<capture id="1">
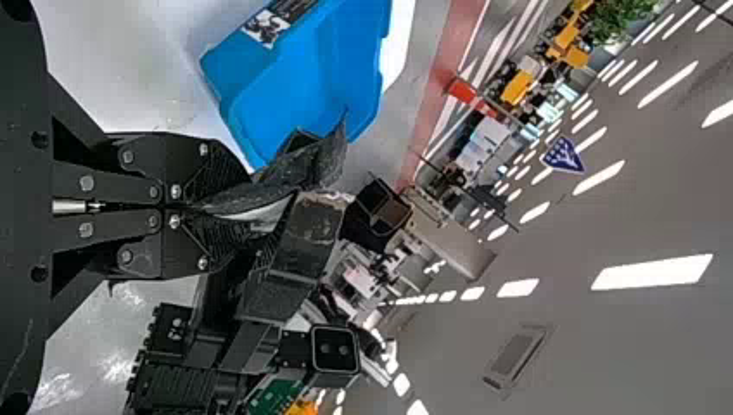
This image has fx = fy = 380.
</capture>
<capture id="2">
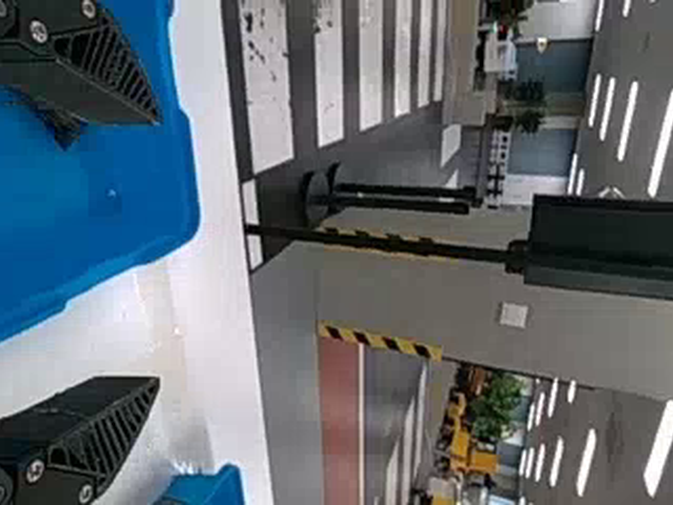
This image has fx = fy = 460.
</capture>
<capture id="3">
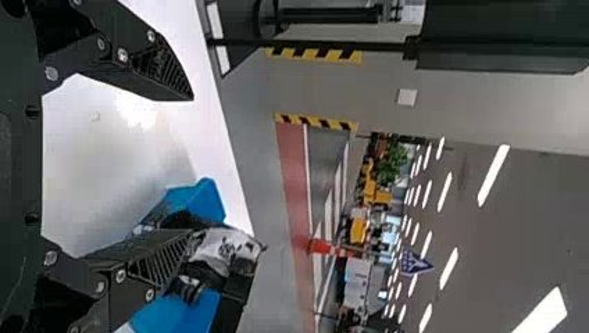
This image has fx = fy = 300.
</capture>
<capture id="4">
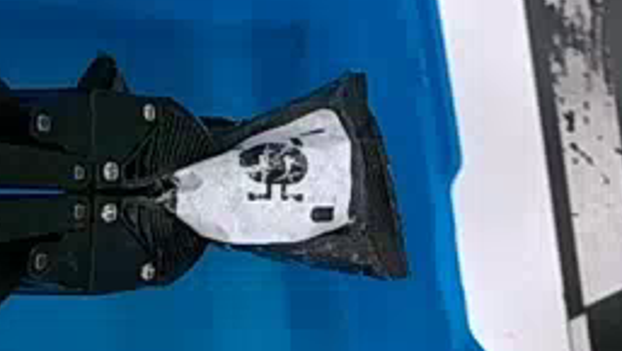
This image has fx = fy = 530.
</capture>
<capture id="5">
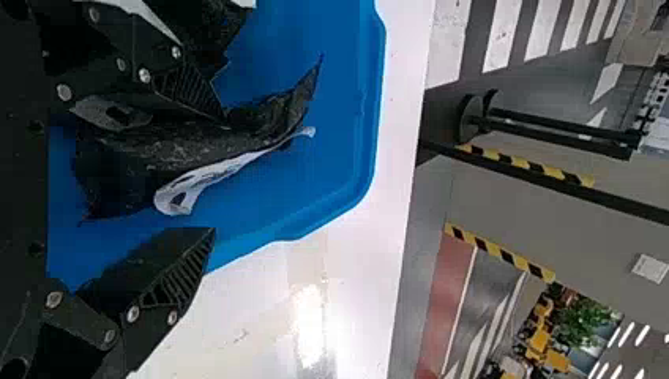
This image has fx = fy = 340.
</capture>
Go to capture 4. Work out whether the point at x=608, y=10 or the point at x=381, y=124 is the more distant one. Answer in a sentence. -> Measured from the camera, the farther of the point at x=608, y=10 and the point at x=381, y=124 is the point at x=608, y=10.
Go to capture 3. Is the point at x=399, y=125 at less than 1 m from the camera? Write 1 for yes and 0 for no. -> 0
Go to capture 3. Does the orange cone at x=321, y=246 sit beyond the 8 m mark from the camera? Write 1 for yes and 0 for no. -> 0
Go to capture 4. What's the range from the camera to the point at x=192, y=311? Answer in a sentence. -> The estimated depth of the point at x=192, y=311 from the camera is 0.25 m.
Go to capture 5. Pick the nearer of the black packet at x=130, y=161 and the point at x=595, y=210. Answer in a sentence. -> Of the black packet at x=130, y=161 and the point at x=595, y=210, the shallower in depth is the black packet at x=130, y=161.
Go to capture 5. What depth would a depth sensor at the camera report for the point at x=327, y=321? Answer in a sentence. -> The distance between the lens and the point at x=327, y=321 is 0.42 m.
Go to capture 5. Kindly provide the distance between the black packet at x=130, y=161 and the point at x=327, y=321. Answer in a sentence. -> The real-world distance between the black packet at x=130, y=161 and the point at x=327, y=321 is approximately 0.33 m.
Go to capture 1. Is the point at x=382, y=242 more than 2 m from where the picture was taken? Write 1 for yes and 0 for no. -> 1
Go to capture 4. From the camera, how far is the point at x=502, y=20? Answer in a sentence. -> The distance from the camera to the point at x=502, y=20 is 0.39 m.
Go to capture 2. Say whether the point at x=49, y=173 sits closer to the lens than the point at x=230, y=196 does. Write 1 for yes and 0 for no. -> 1
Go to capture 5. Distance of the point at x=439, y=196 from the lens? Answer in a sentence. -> Seen from the camera, the point at x=439, y=196 lies at a depth of 2.40 m.
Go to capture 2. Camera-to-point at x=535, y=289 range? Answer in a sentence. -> The z-distance from the camera to the point at x=535, y=289 is 2.35 m.
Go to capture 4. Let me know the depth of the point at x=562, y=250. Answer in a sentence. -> In camera coordinates, the point at x=562, y=250 has a depth of 1.62 m.
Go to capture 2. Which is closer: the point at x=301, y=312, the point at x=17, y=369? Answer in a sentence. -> Between the point at x=17, y=369 and the point at x=301, y=312, the nearer to the camera turns out to be the point at x=17, y=369.
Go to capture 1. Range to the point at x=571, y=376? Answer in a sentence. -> The distance from the camera to the point at x=571, y=376 is 3.20 m.
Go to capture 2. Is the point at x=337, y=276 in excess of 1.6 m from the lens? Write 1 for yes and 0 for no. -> 1
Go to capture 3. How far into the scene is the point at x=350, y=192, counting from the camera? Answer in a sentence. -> The range from the camera to the point at x=350, y=192 is 9.75 m.
